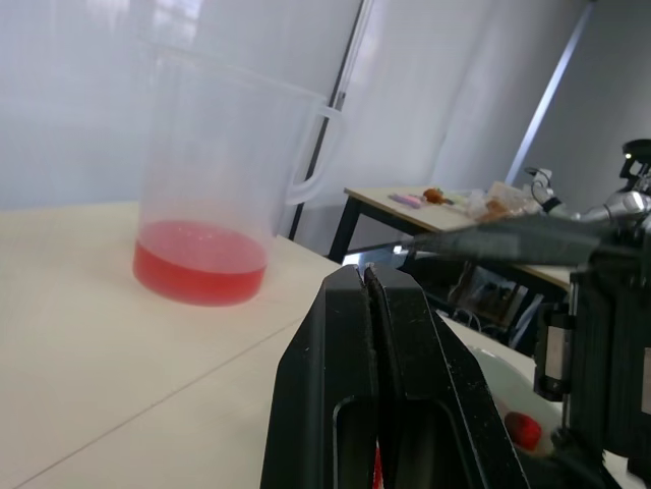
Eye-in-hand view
**From where this photo was taken, how far away is the surface at x=361, y=333? Tell me briefly.**
Around 65 mm.

**Taking depth into account, what's the distance between the surface at x=238, y=291 and the surface at x=361, y=333? Answer in a sentence.**
That's roughly 450 mm.

**I'm trying to tell which is farther from the camera, the surface at x=238, y=291 or the surface at x=176, y=115. Tell me briefly.**
Farther: the surface at x=238, y=291

**I wonder if the surface at x=179, y=275 is further away from the camera than the surface at x=411, y=304. Yes or no?**
yes

